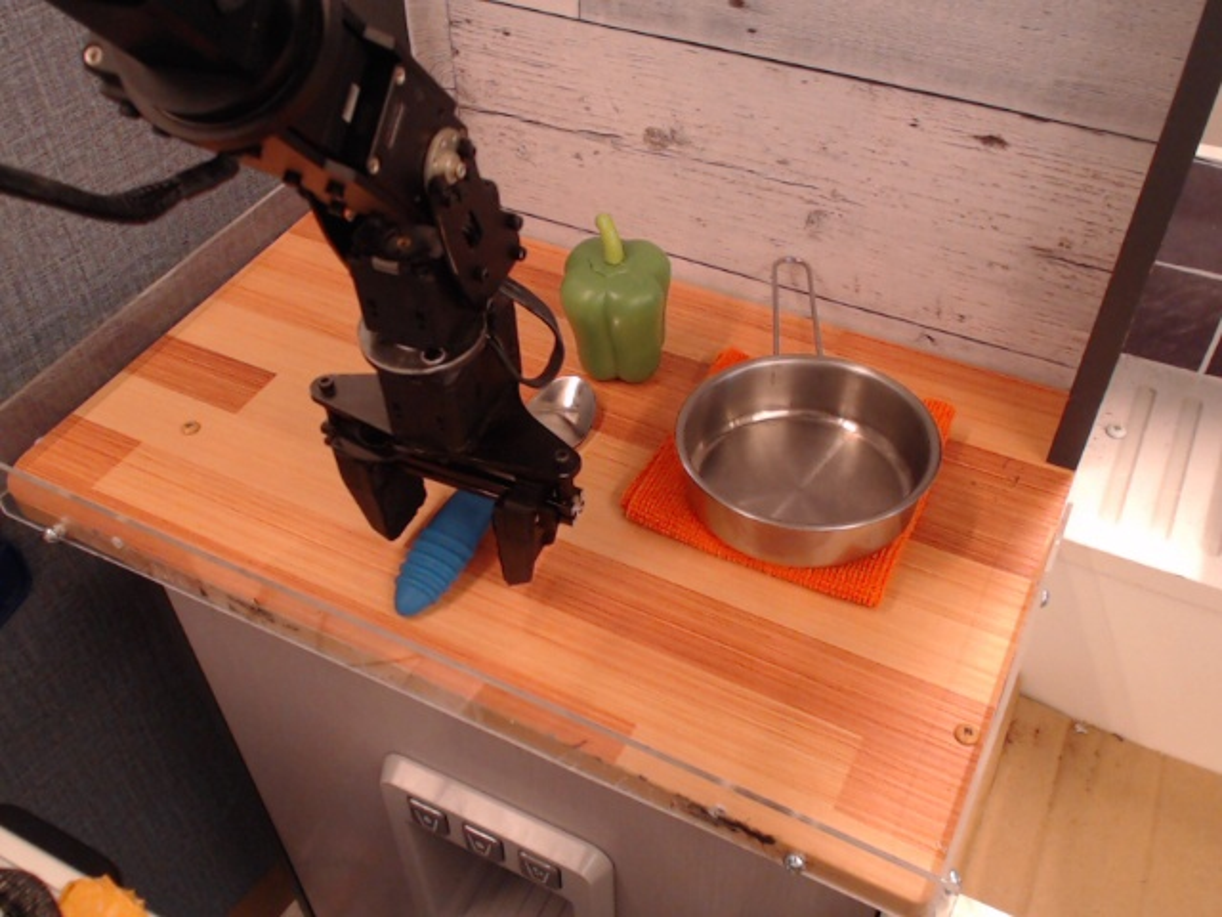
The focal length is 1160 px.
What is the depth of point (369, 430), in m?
0.413
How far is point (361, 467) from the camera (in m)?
0.410
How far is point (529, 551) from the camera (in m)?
0.405
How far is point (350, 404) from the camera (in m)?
0.403
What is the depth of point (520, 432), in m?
0.392
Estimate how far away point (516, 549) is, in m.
0.407
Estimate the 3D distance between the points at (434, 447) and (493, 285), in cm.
6.5
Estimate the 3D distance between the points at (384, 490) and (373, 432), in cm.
2.4
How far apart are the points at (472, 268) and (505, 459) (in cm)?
7.5
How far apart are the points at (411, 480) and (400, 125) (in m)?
0.190
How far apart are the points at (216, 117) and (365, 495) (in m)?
0.204
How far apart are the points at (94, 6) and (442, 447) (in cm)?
19.9
